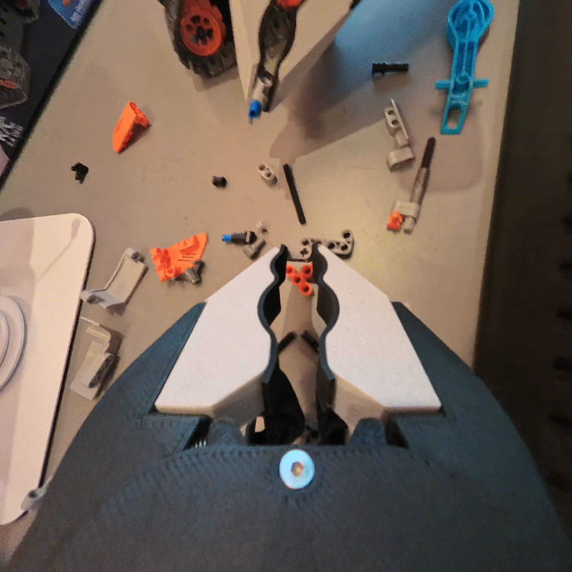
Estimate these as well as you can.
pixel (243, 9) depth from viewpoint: 5.1 inches.
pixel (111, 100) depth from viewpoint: 10.7 inches.
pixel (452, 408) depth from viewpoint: 2.4 inches.
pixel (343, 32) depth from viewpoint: 8.0 inches.
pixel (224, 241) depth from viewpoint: 7.8 inches.
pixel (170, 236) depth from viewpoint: 8.4 inches.
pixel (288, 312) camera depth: 6.8 inches.
